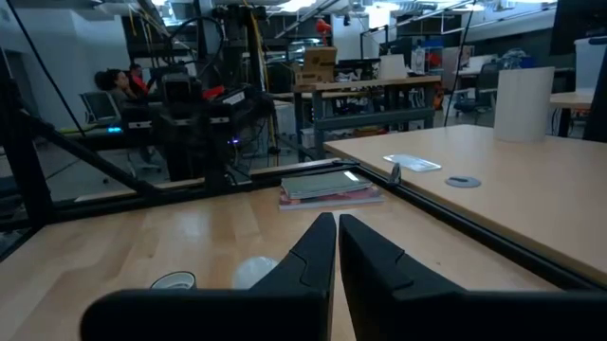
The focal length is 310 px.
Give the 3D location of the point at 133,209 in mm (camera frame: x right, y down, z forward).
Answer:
(-389, 85, 691)

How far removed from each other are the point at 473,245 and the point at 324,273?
45.5 centimetres

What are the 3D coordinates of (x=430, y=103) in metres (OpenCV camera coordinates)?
(1.075, -0.592, 2.660)

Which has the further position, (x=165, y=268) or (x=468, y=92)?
(x=468, y=92)

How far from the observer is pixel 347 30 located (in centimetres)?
487.3

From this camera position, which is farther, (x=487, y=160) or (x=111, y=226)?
(x=487, y=160)

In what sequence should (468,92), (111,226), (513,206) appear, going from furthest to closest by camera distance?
(468,92), (111,226), (513,206)

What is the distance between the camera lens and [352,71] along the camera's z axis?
2.588 meters

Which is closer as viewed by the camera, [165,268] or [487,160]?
[165,268]

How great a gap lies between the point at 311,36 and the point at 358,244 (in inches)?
187.53

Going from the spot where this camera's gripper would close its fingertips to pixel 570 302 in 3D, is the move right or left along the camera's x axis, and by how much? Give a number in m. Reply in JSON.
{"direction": "right", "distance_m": 0.020}

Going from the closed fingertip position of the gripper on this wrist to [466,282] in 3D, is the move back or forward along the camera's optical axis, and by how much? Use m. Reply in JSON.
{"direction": "forward", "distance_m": 0.258}

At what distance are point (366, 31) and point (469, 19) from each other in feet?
5.506

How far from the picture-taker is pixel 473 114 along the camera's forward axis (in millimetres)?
3776

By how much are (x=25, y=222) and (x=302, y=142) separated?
2.350 meters

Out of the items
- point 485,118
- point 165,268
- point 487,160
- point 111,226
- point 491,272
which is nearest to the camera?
point 491,272

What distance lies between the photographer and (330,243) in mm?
84

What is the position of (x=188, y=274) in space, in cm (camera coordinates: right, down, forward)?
(-16.4, 14.3, 42.8)

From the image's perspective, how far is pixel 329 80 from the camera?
2471 millimetres

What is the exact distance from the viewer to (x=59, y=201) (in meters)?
0.716

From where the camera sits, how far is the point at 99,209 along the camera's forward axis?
0.675m

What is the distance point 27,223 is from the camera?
62.7 centimetres

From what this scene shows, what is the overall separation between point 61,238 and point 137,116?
283 mm

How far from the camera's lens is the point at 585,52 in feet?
5.196

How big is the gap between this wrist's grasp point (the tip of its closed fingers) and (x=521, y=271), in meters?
0.386

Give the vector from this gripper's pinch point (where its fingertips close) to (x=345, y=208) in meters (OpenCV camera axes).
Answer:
(0.068, 0.054, 0.498)

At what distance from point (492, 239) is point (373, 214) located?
0.197 meters
